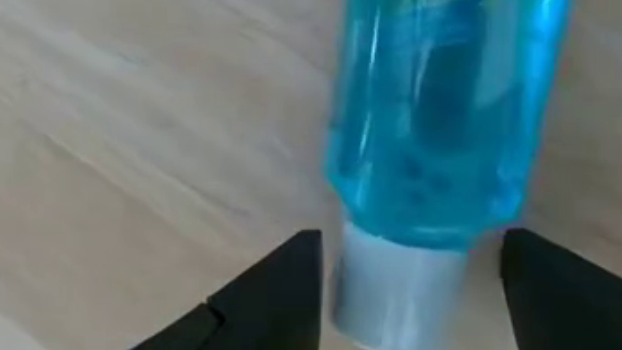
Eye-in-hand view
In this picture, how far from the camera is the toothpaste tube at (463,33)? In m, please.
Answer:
0.083m or so.
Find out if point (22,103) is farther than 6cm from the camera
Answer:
Yep.
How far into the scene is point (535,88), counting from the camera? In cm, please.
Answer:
It's roughly 8.7cm from the lens.
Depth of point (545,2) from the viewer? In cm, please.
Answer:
8.3cm, roughly.
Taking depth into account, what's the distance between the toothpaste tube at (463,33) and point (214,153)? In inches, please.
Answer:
That's roughly 2.4in.
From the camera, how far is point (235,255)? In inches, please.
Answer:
Maybe 5.0in.
